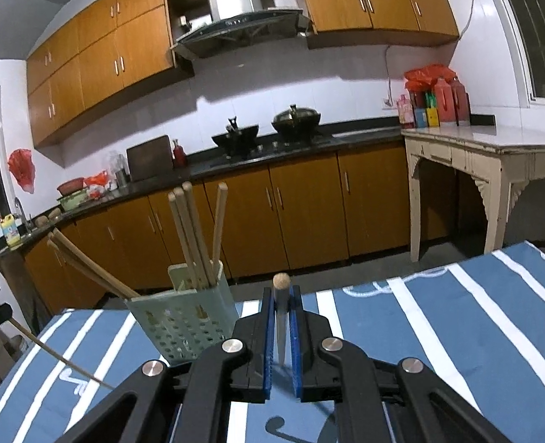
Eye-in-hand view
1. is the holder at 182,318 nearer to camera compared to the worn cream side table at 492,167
yes
